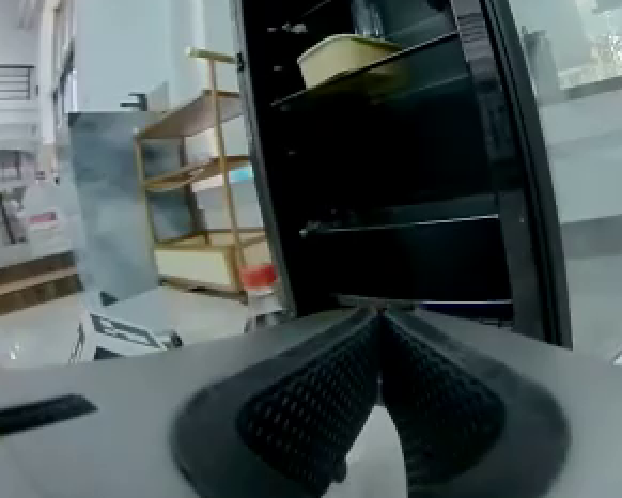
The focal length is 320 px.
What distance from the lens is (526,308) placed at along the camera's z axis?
24.4 centimetres

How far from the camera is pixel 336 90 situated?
422 millimetres

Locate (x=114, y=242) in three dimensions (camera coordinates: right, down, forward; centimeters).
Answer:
(-86.4, 1.3, 140.8)

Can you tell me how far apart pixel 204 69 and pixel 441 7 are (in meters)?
1.546

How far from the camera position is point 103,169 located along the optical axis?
4.364ft

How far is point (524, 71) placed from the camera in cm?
18.0

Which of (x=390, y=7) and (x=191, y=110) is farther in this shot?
(x=191, y=110)

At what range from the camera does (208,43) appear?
1.541 m

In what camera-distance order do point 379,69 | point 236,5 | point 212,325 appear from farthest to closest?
point 212,325 → point 236,5 → point 379,69

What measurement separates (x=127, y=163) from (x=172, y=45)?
2.231ft

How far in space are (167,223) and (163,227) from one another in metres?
0.030

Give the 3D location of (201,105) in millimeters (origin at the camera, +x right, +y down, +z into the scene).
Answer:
(-404, -477, 1065)

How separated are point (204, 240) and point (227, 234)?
186mm

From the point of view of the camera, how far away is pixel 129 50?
1.844 m

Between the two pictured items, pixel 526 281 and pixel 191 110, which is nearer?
pixel 526 281

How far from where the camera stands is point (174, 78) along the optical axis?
152.2 cm

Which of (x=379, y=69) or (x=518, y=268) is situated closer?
(x=518, y=268)

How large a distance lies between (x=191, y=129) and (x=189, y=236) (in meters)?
0.526

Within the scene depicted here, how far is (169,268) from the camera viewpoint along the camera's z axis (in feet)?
4.601

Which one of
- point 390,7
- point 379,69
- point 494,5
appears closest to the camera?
point 494,5

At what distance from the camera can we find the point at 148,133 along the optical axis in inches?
53.42

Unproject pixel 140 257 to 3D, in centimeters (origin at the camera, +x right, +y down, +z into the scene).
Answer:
(-77.9, 7.0, 149.5)

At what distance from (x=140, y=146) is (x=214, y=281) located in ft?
2.465
